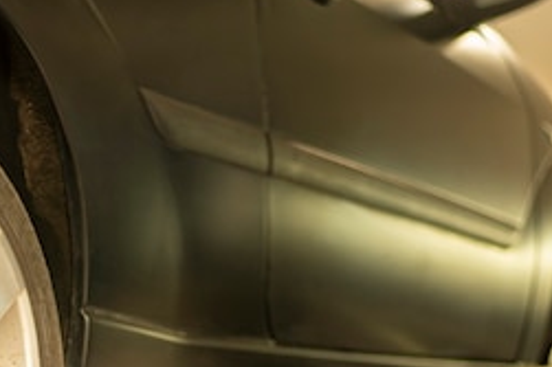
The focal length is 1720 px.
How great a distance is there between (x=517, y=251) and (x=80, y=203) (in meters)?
1.48

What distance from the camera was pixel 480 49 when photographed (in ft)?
10.6

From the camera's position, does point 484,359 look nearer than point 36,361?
No

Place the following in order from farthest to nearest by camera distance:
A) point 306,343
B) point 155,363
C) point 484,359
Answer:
point 484,359 > point 306,343 > point 155,363

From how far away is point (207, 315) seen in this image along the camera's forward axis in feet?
6.94

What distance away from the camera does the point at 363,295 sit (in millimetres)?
2535

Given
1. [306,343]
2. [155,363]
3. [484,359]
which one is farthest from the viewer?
[484,359]

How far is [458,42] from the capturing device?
308cm

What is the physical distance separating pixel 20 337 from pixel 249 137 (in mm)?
605

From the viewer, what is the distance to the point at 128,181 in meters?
1.94

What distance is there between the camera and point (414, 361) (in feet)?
9.11

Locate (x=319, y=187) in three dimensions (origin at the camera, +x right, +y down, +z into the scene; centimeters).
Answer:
(6, 1, 238)

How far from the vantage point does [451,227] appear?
9.42 ft

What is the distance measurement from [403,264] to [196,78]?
0.70 meters

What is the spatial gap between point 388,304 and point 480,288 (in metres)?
0.43

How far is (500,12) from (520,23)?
2.86 metres

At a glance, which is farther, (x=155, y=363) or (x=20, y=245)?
(x=155, y=363)

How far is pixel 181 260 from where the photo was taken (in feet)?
6.71

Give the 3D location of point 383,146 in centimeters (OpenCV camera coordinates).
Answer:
(16, -6, 261)

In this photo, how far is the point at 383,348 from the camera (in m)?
2.65

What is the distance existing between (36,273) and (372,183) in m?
0.91

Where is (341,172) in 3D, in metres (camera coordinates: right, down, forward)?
(0.09, -0.02, 2.44)
